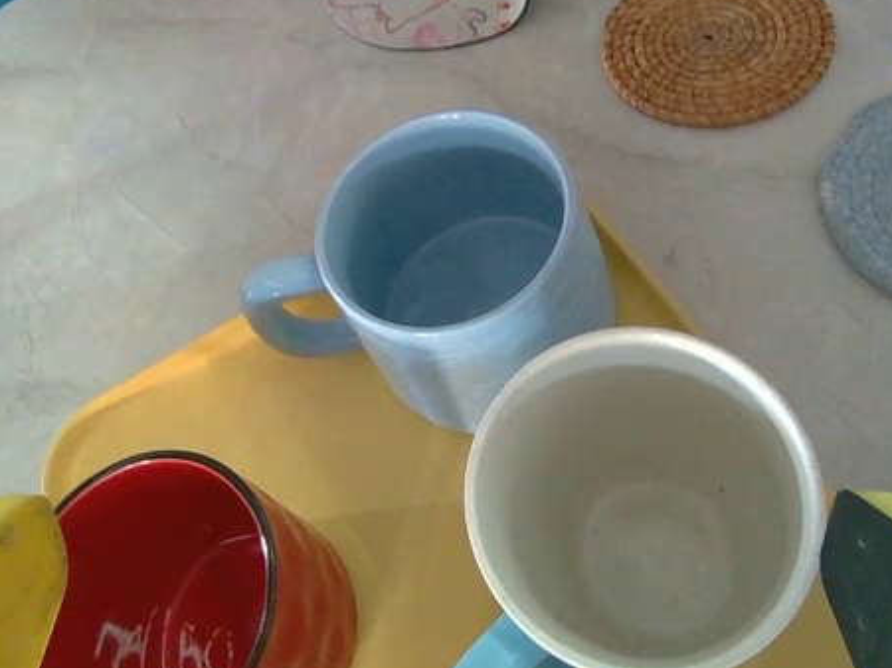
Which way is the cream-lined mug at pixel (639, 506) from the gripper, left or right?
The cream-lined mug at pixel (639, 506)? right.
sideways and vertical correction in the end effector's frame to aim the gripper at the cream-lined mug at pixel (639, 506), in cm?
Shift 7.0 centimeters right and 13.0 centimeters down.
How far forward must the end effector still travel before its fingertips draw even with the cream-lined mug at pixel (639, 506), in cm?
13.4 centimeters in the pointing direction.
